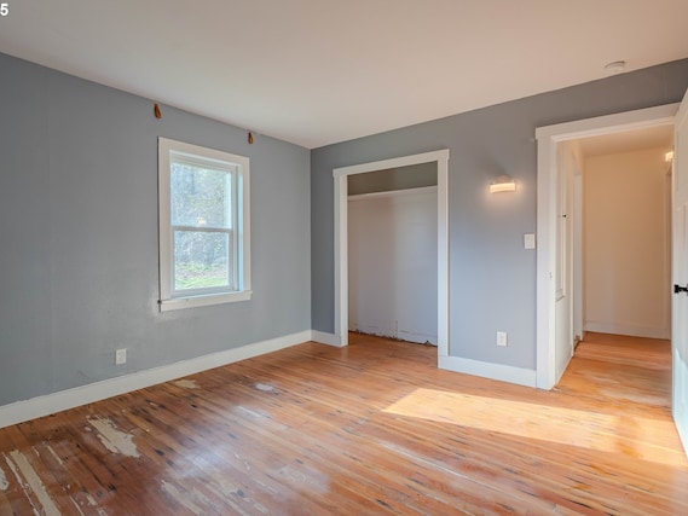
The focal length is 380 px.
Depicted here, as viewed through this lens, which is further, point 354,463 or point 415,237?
point 415,237

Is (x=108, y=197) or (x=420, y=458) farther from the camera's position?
(x=108, y=197)

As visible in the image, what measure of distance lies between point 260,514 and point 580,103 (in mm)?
3565

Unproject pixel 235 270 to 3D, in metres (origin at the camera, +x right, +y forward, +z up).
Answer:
(-1.19, 4.13, -0.13)

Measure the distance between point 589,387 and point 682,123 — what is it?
2.15 meters

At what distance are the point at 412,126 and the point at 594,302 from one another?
3.90 m

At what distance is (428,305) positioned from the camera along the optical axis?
4.79 metres

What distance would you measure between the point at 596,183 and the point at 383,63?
4330mm

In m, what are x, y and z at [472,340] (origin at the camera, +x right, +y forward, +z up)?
(1.23, 3.67, -0.79)

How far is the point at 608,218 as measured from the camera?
17.8 feet

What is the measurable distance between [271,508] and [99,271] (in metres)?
2.30

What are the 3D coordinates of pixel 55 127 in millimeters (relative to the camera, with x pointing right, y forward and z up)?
(-2121, 2766, 958)

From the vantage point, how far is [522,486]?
1908 millimetres

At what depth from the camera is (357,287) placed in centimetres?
549

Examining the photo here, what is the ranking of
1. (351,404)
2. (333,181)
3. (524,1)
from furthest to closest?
(333,181)
(351,404)
(524,1)

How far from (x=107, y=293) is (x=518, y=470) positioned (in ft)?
10.3

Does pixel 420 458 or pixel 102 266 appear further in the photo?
pixel 102 266

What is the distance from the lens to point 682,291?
7.32 ft

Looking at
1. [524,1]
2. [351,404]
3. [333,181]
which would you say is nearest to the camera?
[524,1]

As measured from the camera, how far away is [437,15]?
2155 millimetres

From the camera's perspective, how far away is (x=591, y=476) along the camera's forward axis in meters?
2.00

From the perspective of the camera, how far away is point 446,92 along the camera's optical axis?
10.5 ft

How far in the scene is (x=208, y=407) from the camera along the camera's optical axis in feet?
9.44
